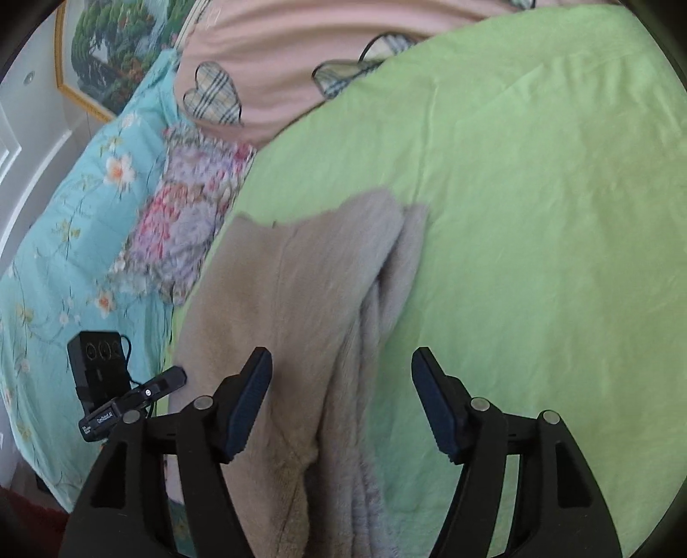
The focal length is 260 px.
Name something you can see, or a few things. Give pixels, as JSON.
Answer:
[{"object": "white label", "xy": [101, 420]}]

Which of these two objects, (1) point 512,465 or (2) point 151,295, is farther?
(2) point 151,295

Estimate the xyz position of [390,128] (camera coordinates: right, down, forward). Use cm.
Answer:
(5.5, -17.0, 25.3)

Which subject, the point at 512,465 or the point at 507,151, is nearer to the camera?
the point at 512,465

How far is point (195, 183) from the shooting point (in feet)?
1.77

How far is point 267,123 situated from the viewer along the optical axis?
478 mm

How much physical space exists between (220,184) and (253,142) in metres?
0.13

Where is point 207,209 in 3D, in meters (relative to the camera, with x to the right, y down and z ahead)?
(-0.321, -0.175, 0.559)

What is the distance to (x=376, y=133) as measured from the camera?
26.8 cm

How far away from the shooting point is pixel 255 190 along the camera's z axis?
46.5 cm

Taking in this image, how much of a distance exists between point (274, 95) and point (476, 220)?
18.36 inches

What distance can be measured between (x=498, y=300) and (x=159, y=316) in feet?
2.17

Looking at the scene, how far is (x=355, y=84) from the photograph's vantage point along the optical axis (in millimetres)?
343

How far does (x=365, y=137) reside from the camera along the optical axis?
0.28 m

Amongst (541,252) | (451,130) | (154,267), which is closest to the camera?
(541,252)

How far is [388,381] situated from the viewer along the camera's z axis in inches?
5.58

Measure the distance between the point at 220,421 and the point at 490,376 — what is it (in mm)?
125

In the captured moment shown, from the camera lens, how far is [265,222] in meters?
0.38
